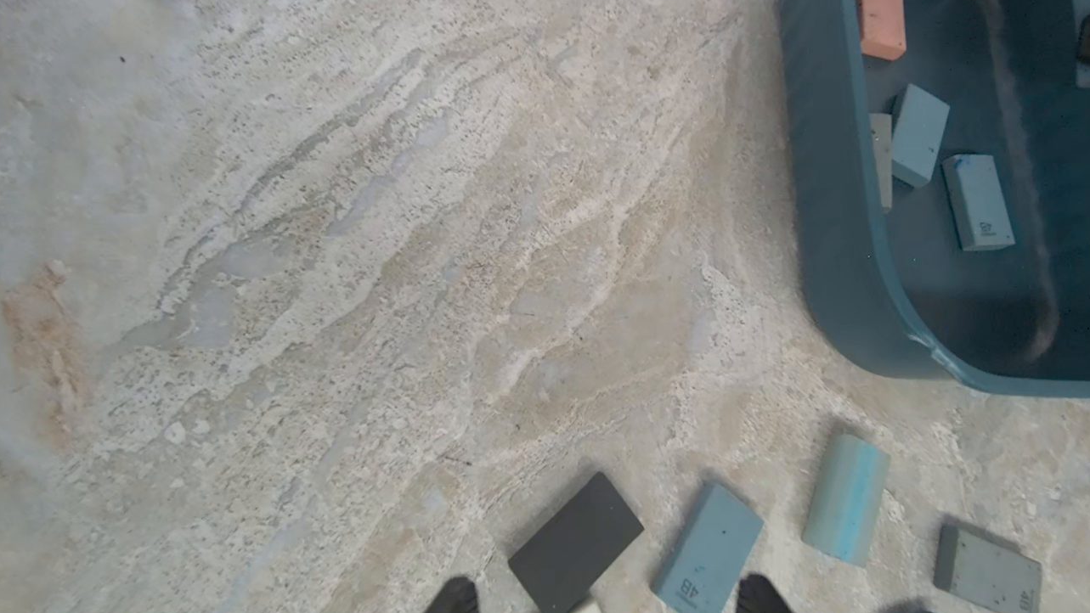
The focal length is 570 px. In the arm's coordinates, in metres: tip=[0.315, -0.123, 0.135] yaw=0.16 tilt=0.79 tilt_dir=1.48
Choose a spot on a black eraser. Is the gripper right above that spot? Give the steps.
Black eraser: at (585, 535)
Where the gripper would land: (529, 518)
Error right in the image ≈ 0.019 m
Error up in the image ≈ -0.005 m
Image right, in the arm's axes = (cos(yaw), sin(yaw)) = (cos(0.16), sin(0.16)) = (0.987, 0.159)
Image up, in the arm's axes = (-sin(yaw), cos(yaw)) = (-0.159, 0.987)
Move = error right · image right + error up · image up = 0.019 · (0.987, 0.159) + (-0.005) · (-0.159, 0.987) = (0.020, -0.002) m
Target = tip + move = (0.315, -0.123) + (0.020, -0.002) = (0.335, -0.125) m
Length of the move = √(0.020² + (-0.002)²) = 0.02010 m
Lined up (within 0.02 m)? 0.02010 ≥ 0.02, so no
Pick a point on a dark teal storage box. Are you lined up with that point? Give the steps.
Dark teal storage box: at (1084, 312)
Where the gripper would land: (529, 518)
Error right in the image ≈ 0.253 m
Error up in the image ≈ 0.080 m
Image right, in the arm's axes = (cos(yaw), sin(yaw)) = (cos(0.16), sin(0.16)) = (0.987, 0.159)
Image up, in the arm's axes = (-sin(yaw), cos(yaw)) = (-0.159, 0.987)
Move = error right · image right + error up · image up = 0.253 · (0.987, 0.159) + 0.080 · (-0.159, 0.987) = (0.237, 0.119) m
Target = tip + move = (0.315, -0.123) + (0.237, 0.119) = (0.552, -0.004) m
Length of the move = √(0.237² + 0.119²) = 0.265 m
Lined up (within 0.02 m)? 0.265 ≥ 0.02, so no
